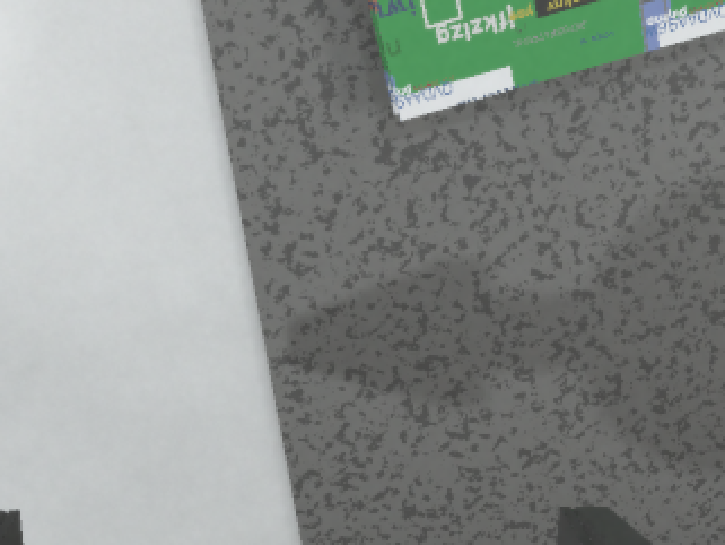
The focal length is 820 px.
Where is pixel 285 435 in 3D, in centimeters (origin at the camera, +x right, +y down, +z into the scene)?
(-2.1, 4.5, 22.6)

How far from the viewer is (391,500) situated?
0.778ft

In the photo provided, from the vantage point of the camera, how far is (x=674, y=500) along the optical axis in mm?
247

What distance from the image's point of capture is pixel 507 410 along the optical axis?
0.231 meters

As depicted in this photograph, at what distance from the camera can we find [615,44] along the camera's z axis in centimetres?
19.0

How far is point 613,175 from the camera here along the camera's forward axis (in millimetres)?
211

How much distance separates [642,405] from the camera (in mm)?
235

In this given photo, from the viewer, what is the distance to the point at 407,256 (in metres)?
0.213

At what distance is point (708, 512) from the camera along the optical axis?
0.250m

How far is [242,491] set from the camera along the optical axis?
234 millimetres
